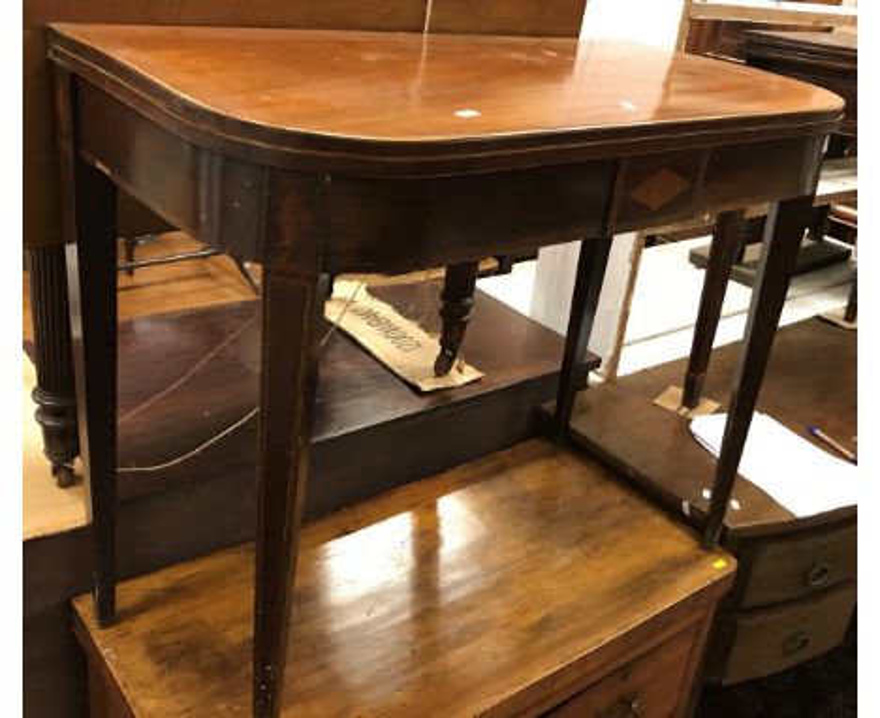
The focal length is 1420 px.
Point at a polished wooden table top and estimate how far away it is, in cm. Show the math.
Pixel: (435, 87)
Edge pixels: (57, 53), (841, 104)
Size in pixels = sqrt((841 - 57)^2 + (104 - 53)^2) = 786 px
True size: about 84.0 cm
Depth = focal length * true size / size in pixels = 1420 * 84.0 / 786 = 151.8 cm
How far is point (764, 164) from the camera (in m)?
1.66
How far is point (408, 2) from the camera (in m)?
1.82
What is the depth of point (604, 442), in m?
2.17
